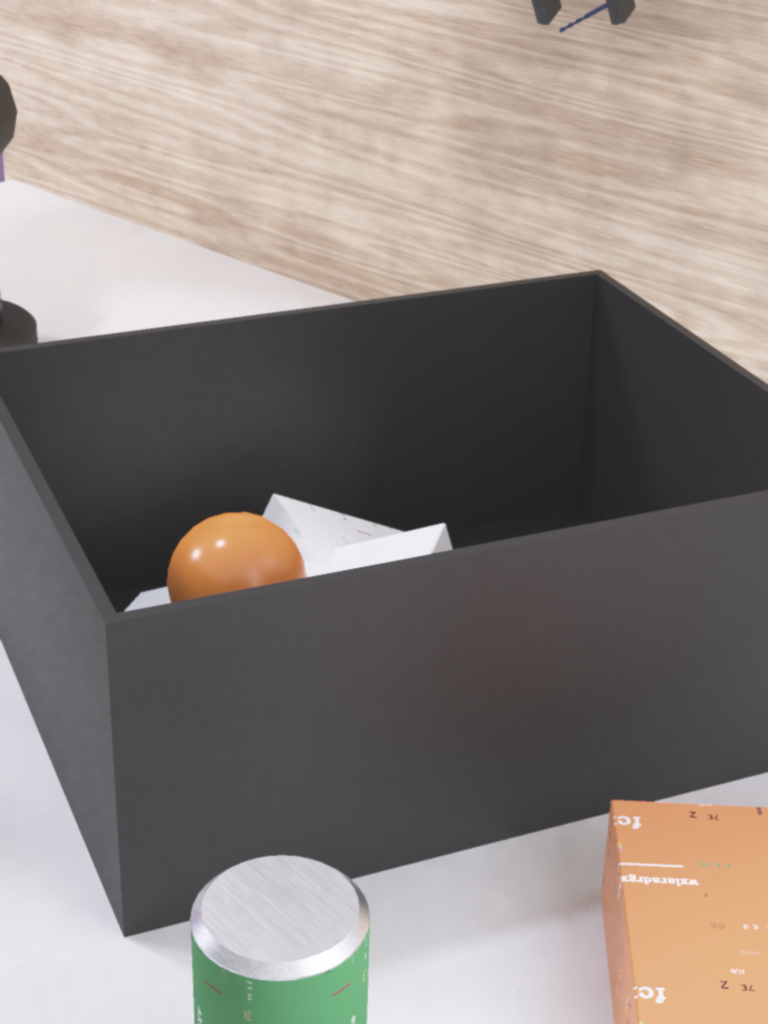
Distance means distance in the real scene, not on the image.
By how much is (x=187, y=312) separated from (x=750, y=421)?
25.20 inches

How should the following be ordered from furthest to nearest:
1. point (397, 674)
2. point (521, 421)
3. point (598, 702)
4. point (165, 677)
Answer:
1. point (521, 421)
2. point (598, 702)
3. point (397, 674)
4. point (165, 677)

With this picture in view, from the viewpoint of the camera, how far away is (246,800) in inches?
31.07

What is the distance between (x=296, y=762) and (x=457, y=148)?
0.707 metres

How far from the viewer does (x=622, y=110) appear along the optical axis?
125.1 cm

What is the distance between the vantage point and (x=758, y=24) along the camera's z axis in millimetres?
1156

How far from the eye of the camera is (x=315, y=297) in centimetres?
150.7

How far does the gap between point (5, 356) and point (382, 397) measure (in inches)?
9.29

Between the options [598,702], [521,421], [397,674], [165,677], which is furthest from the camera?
[521,421]

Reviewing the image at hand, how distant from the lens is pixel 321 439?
1.068 metres

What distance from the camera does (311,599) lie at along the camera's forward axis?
75.2cm

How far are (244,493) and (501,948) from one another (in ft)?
1.205

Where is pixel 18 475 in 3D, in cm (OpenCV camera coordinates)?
(-18.1, -1.8, 85.8)

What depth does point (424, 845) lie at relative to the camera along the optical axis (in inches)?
33.31

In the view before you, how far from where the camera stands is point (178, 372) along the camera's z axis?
3.308ft

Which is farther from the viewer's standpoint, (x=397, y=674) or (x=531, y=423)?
(x=531, y=423)

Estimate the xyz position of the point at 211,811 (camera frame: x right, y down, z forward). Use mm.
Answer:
(-78, 135, 784)

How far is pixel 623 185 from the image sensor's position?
1.272 meters

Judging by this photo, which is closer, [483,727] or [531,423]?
[483,727]

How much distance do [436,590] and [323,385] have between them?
301mm

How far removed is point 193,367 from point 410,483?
17.4 cm

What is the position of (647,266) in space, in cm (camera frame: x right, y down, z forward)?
(19.5, -18.1, 128.3)

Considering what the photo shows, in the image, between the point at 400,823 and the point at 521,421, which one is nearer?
the point at 400,823
